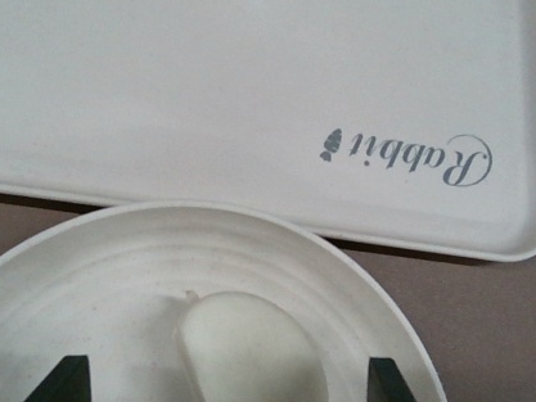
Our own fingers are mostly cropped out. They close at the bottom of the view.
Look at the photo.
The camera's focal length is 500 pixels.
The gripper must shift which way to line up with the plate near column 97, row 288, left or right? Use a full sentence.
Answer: The lateral correction needed for the plate near column 97, row 288 is to the left.
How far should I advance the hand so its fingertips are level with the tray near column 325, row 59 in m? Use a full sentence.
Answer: Measured along the approach axis, the fingertips are short of the tray near column 325, row 59 by 0.081m.
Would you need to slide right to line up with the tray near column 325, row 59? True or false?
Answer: true
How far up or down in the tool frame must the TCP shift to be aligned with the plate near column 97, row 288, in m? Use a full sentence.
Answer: In the end effector's frame, the vertical correction needed to align with the plate near column 97, row 288 is 0.028m up.
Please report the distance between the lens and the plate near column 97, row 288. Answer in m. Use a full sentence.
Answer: The range from the camera to the plate near column 97, row 288 is 0.183m.
